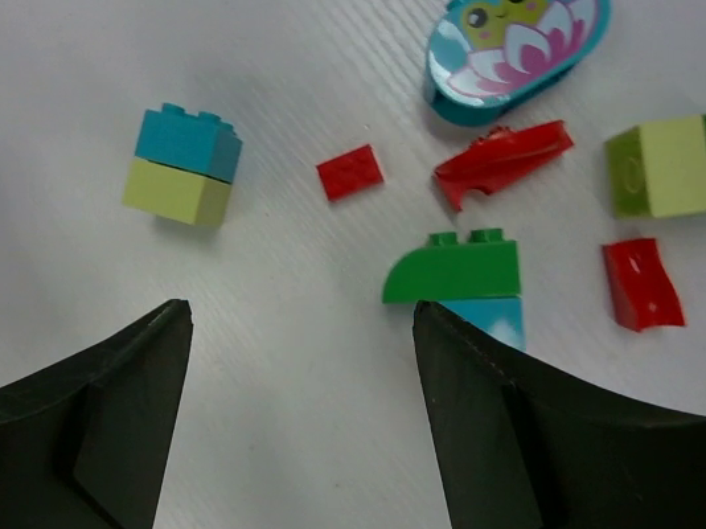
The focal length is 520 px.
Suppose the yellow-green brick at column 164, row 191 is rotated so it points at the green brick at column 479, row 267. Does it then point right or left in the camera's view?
Right.
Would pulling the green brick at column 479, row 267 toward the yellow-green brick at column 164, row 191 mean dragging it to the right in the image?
No.
